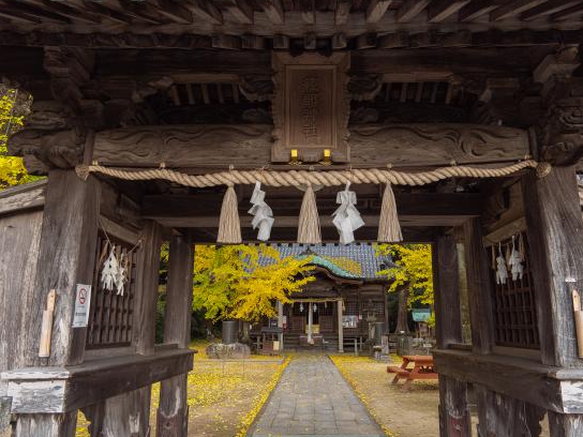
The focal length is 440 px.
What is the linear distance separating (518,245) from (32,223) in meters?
4.50

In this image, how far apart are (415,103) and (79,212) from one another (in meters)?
3.32

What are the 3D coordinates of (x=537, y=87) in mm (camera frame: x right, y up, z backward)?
(2026, 1081, -3564)

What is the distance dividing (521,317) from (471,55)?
2.55 metres

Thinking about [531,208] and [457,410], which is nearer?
[531,208]

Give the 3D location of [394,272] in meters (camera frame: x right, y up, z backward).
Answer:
(4.15, -2.17, -17.55)

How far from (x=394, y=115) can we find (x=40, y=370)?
3815 millimetres

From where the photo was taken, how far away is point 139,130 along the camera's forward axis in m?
3.71

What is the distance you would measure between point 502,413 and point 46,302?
14.5 feet

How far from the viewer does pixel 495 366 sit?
3942mm

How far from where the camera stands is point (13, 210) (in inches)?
153

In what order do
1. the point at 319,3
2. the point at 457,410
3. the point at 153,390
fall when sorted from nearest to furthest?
the point at 319,3, the point at 457,410, the point at 153,390

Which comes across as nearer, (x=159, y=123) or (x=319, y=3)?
(x=319, y=3)

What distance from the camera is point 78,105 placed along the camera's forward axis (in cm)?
369

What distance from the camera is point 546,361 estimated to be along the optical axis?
10.8 feet

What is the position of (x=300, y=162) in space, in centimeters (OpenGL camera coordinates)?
(8, 46, -360)

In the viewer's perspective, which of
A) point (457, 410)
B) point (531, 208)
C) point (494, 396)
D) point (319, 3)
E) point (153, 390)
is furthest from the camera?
point (153, 390)

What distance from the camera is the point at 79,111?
12.2 ft

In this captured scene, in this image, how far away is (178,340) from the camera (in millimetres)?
6467

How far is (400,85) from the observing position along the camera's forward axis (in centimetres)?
430

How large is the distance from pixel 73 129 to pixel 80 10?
3.42 feet

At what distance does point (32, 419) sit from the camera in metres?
3.08

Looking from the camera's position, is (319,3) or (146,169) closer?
(319,3)
